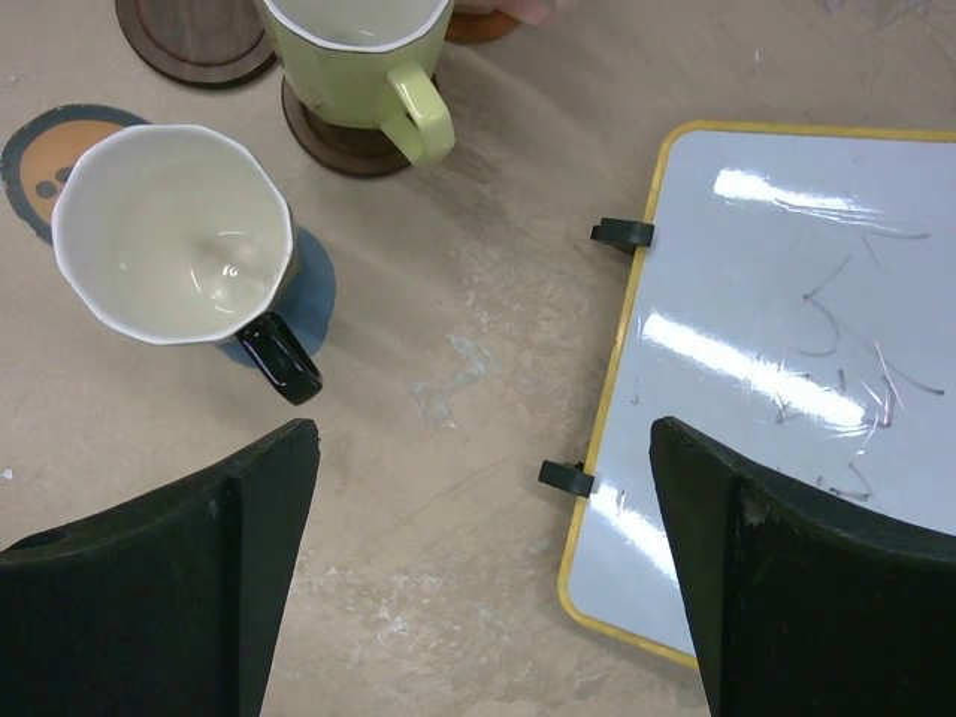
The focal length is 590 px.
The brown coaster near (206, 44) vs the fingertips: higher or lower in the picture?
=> higher
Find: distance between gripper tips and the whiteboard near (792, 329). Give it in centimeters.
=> about 23.2 cm
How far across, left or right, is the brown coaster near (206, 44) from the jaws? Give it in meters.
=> 0.155 m to the left
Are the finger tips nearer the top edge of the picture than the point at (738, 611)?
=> yes
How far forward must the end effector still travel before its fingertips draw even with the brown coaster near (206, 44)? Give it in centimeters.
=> about 26.0 cm
